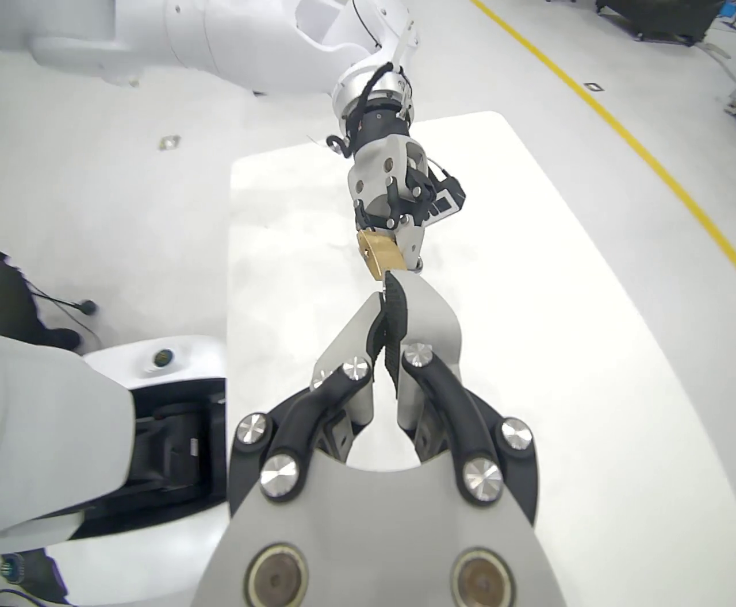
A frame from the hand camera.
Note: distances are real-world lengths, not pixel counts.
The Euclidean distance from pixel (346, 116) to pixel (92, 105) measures 354 cm.
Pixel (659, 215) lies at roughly 132 cm from the camera.
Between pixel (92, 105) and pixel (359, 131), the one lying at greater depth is pixel (92, 105).
